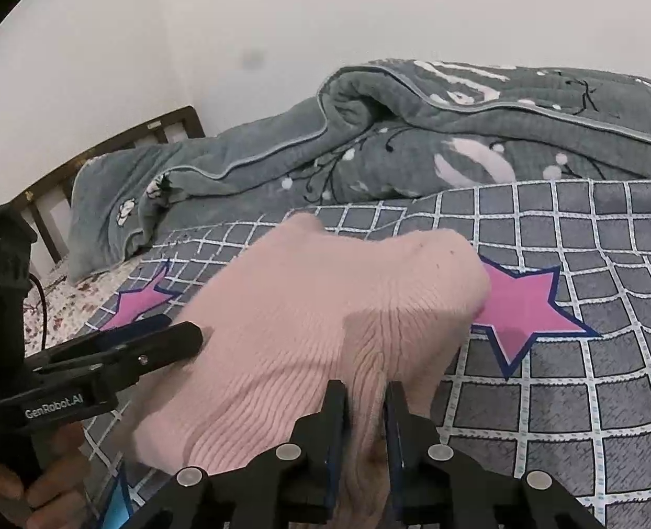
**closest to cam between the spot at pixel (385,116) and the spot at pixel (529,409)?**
The spot at pixel (529,409)

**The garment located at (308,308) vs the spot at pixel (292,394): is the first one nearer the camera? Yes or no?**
No

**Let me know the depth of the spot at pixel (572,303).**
Around 7.5 inches

